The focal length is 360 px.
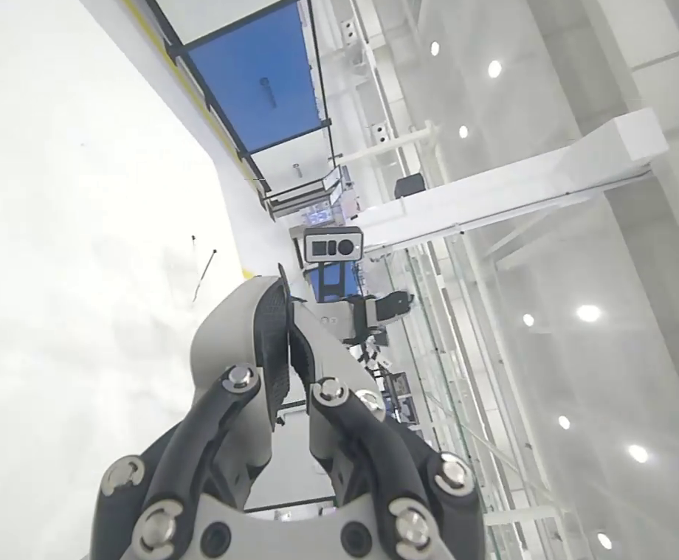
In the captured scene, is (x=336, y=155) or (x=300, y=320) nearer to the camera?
(x=300, y=320)

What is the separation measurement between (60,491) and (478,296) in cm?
499.5

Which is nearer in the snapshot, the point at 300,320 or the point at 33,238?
the point at 300,320

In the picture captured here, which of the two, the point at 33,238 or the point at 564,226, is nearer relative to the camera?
the point at 33,238

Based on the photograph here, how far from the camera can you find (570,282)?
3.570 metres

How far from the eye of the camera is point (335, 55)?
4.365 metres

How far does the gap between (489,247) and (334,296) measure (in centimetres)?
456.0

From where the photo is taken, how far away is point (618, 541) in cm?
346.2

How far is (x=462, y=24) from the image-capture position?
386.3 cm

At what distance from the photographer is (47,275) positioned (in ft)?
0.768

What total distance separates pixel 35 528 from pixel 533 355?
476.4 centimetres

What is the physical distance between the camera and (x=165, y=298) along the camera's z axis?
40.9cm

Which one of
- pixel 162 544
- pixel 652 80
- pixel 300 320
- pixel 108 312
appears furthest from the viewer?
pixel 652 80

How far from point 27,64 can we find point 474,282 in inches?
194.93

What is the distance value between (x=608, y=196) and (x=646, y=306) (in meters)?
0.909

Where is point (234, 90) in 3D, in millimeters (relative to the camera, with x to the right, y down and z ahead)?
(-834, -1508, 2672)

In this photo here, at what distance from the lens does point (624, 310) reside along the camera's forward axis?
3103 mm

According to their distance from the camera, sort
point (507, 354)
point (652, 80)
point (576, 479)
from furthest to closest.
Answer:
point (507, 354), point (576, 479), point (652, 80)

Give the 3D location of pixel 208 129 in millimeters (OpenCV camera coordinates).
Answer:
(-1085, -1254, 2749)

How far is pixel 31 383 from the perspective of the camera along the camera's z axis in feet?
0.638

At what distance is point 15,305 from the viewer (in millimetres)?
200

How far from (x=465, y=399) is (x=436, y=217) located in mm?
3064

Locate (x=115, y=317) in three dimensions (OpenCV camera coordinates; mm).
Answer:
(-219, 36, 300)
